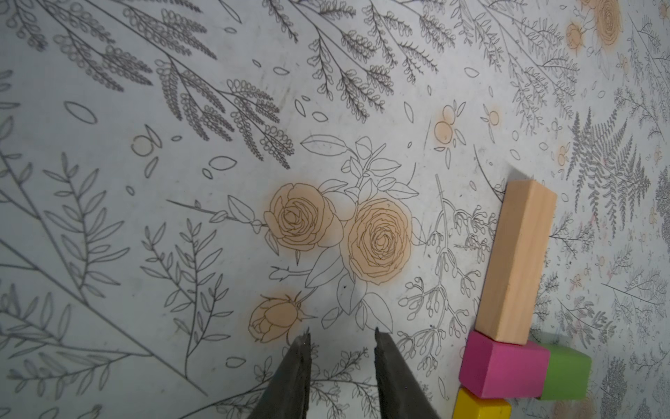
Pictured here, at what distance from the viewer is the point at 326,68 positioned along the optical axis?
0.320 feet

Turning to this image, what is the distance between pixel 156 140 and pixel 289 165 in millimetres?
44

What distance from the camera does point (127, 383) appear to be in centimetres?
7.6

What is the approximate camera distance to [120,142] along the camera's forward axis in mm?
72

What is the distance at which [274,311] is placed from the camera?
0.308ft

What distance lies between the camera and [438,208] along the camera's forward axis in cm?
12.6

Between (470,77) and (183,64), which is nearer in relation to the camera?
(183,64)

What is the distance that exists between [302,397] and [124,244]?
75mm

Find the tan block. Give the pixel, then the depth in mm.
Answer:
(515, 261), 132 mm

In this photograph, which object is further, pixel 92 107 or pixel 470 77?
pixel 470 77

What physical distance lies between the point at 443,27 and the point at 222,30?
0.106 m

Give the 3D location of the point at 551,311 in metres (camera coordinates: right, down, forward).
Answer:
(0.160, 0.070, 0.176)

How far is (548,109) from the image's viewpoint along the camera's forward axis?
0.161m

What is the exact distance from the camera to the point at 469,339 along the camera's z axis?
0.138 m

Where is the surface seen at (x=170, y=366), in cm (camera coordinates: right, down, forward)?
(-5.8, 5.0, 8.1)

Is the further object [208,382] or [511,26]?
[511,26]

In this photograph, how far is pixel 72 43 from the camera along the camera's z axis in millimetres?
67

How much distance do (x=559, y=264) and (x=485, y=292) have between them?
8.7 cm
